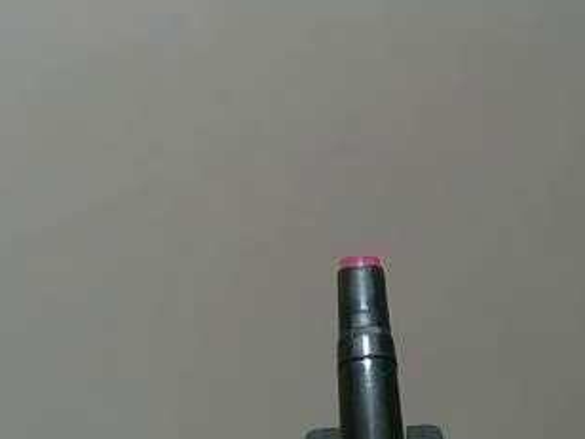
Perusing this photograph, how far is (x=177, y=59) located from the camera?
14.95 inches

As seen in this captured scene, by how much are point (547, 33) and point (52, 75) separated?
261 mm

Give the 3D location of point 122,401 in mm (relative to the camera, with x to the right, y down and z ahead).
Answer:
(-88, 96, 399)

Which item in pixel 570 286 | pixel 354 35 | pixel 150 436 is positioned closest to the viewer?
pixel 570 286

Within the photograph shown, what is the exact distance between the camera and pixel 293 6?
348 millimetres

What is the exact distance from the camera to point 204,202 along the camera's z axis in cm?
37.5

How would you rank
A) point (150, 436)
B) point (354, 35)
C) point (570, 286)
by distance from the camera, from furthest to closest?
1. point (150, 436)
2. point (354, 35)
3. point (570, 286)

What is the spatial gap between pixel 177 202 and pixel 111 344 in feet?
0.282

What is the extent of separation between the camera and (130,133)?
39.5cm

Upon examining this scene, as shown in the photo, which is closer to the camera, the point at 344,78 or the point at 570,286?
the point at 570,286

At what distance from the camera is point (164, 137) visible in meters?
0.386

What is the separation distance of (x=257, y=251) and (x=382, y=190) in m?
0.070

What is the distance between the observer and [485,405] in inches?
12.12

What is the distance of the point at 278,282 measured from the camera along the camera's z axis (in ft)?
1.167

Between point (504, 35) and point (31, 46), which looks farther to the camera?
point (31, 46)

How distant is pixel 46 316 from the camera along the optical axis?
423mm

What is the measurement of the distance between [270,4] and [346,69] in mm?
50

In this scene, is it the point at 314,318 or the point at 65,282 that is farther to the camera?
the point at 65,282

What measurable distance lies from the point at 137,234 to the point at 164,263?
22 millimetres

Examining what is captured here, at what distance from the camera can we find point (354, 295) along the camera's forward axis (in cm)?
16.8

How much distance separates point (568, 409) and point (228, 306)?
16.5cm

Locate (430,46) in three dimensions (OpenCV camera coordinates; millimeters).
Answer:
(60, -74, 319)

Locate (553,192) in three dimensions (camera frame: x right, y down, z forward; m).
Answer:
(0.106, -0.011, 0.295)
